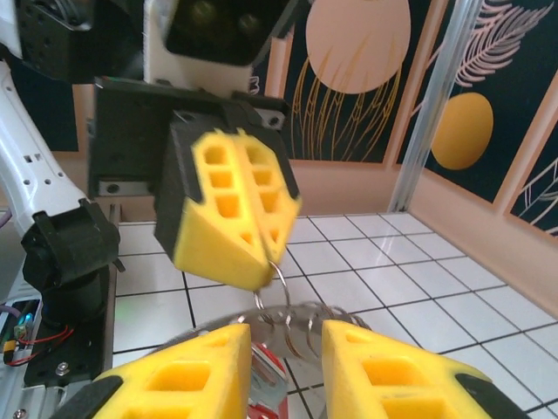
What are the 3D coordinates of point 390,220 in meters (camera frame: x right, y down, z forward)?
(0.276, 0.018, 0.852)

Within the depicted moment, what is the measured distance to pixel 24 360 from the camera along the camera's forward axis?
14.44 inches

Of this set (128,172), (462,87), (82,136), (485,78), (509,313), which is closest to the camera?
(128,172)

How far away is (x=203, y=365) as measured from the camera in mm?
70

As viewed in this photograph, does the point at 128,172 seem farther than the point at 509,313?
No

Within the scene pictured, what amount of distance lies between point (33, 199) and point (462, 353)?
573 millimetres

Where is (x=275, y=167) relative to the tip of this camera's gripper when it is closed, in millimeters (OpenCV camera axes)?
(-4, -55, 58)

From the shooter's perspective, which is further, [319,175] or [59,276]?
[319,175]

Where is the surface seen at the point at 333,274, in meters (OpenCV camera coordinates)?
(0.097, 0.109, 0.613)

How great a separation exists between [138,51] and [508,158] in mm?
749

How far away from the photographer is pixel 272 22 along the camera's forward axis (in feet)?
0.453

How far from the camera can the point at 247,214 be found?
0.129 m

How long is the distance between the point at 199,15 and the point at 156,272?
47.4 cm

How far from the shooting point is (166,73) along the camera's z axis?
5.93 inches

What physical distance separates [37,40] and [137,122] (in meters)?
0.146

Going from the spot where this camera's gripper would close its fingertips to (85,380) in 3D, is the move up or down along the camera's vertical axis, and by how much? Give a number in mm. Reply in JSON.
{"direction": "down", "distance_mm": 145}

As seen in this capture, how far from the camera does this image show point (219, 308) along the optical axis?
0.493 m

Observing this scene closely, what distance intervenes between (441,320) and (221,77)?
0.533 metres

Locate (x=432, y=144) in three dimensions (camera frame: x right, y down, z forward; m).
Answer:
(0.396, -0.177, 0.886)

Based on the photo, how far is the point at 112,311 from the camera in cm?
45.8

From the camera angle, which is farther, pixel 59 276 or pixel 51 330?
pixel 51 330

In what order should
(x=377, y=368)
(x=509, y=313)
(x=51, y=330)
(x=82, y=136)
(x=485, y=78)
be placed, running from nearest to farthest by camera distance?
(x=377, y=368)
(x=51, y=330)
(x=509, y=313)
(x=82, y=136)
(x=485, y=78)

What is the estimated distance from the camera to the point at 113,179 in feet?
0.533

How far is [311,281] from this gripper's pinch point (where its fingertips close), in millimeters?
501

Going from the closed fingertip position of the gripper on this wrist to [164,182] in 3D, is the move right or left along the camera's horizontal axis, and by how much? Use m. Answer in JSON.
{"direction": "left", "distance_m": 0.050}

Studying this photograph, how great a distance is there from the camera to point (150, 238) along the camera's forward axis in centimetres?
61.9

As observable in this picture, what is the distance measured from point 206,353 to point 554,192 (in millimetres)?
772
